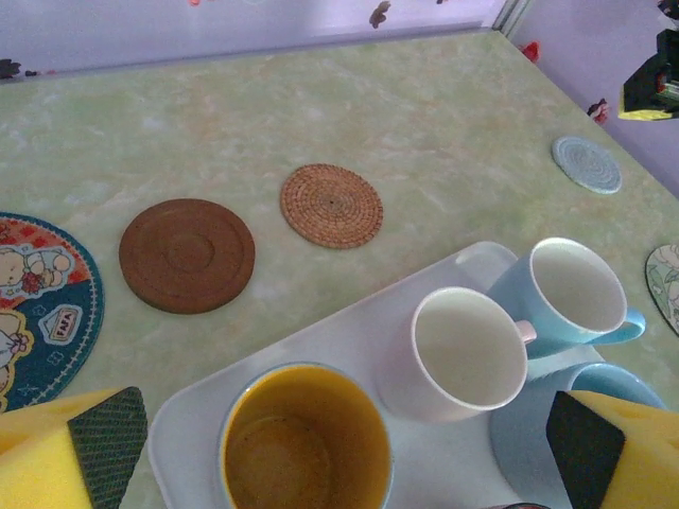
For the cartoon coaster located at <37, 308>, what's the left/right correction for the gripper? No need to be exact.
226 mm left to line up with the cartoon coaster located at <37, 308>.

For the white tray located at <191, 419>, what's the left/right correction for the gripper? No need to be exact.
107 mm left to line up with the white tray located at <191, 419>.

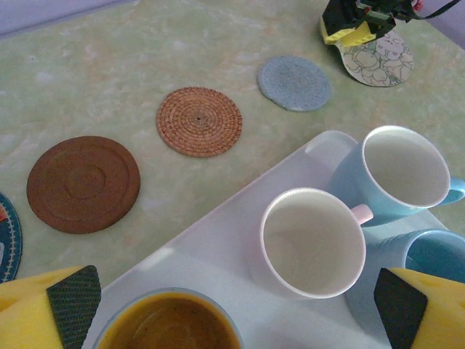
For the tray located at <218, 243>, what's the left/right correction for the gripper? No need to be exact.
19 mm left to line up with the tray located at <218, 243>.

